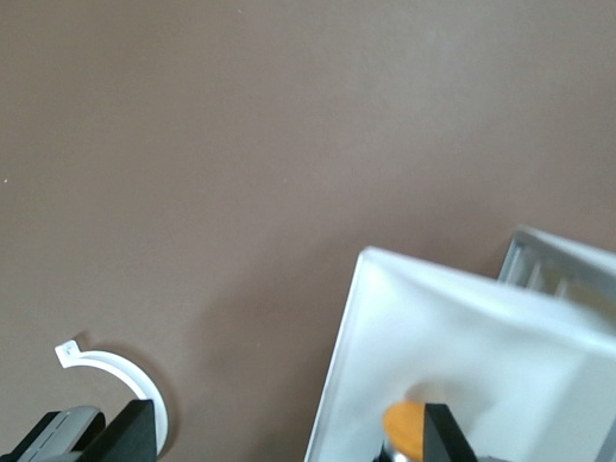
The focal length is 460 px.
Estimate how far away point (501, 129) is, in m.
0.417
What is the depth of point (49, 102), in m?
0.494
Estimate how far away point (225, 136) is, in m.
0.465
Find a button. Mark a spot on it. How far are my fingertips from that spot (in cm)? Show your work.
Where the fingertips would meet: at (293, 414), depth ≈ 16.4 cm
Button: at (403, 431), depth ≈ 23.0 cm
Ahead = object depth − fingertip depth = 23.0 − 16.4 = 6.6 cm
Right of the fingertips ≈ 5.1 cm
Down from the fingertips ≈ 3.3 cm
Straight-line distance = √(ahead² + right² + down²) = √(6.6² + 5.1² + 3.3²) = 9.0 cm
